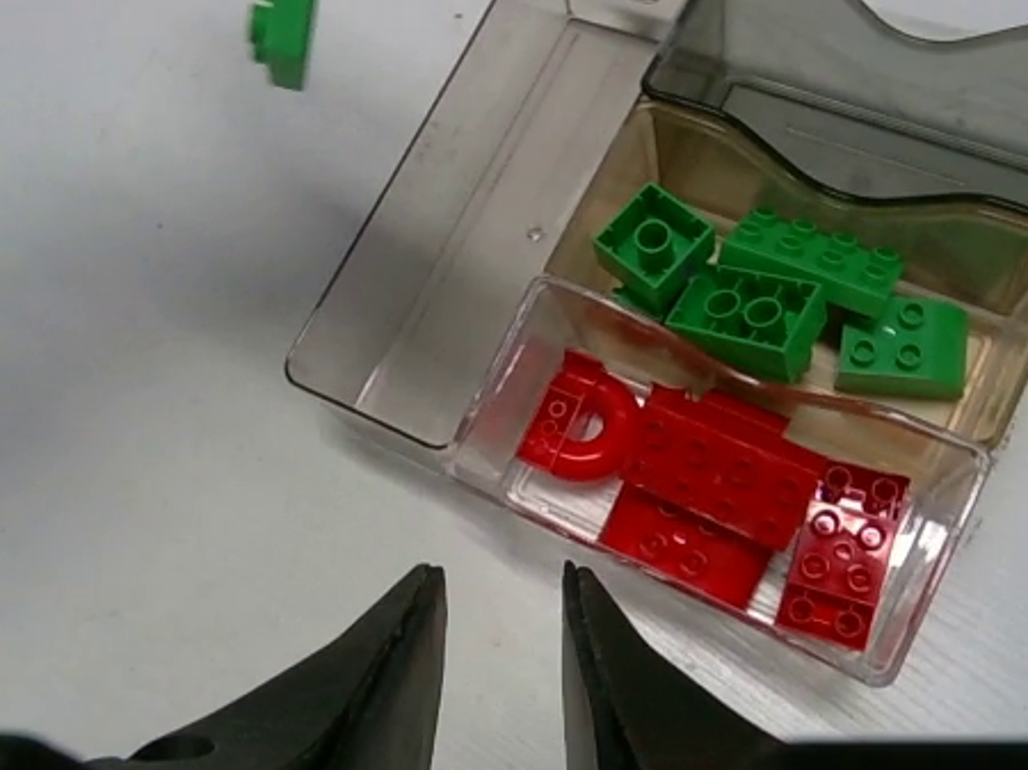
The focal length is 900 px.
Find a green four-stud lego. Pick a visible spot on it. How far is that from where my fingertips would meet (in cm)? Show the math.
Where the fingertips would meet: pixel (501, 588), depth ~ 14.9 cm
Green four-stud lego: pixel (282, 19), depth ~ 23.6 cm
Forward = object depth - fingertip depth = 23.6 - 14.9 = 8.7 cm
Right of the fingertips ~ -6.2 cm
Down from the fingertips ~ -14.1 cm
Straight-line distance = sqrt(forward**2 + right**2 + down**2) = sqrt(8.7**2 + (-6.2)**2 + (-14.1)**2) = 17.7 cm
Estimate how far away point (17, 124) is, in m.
0.475
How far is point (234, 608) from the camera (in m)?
0.378
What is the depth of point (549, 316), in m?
0.325
